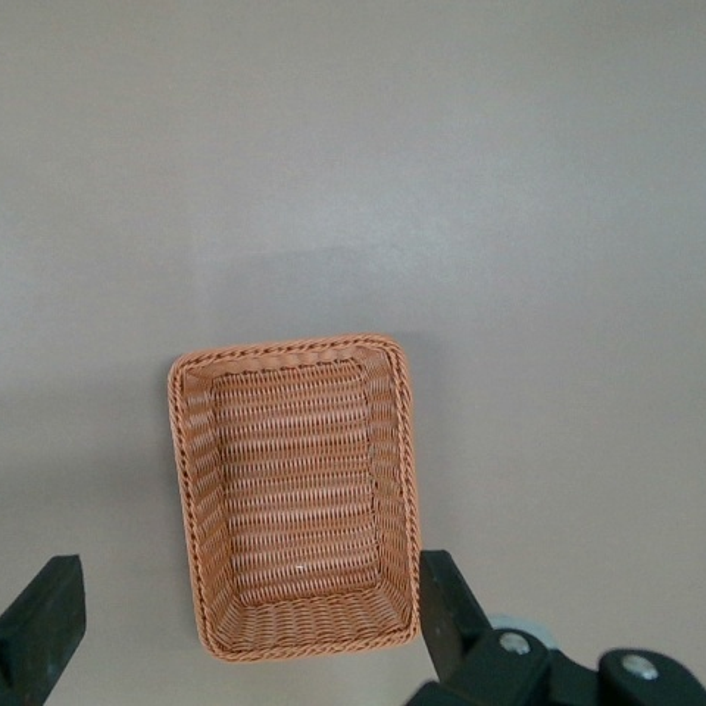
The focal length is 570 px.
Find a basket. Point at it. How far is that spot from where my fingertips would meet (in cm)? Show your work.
Where the fingertips would meet: at (253, 562), depth ≈ 16.4 cm
Basket: at (291, 433), depth ≈ 63.2 cm
Ahead = object depth - fingertip depth = 63.2 - 16.4 = 46.8 cm
Right of the fingertips ≈ 1.2 cm
Down from the fingertips ≈ 2.7 cm
Total distance = √(ahead² + right² + down²) = √(46.8² + 1.2² + 2.7²) = 46.9 cm
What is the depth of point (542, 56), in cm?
59.1
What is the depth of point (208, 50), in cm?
59.2
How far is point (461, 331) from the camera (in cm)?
62.5
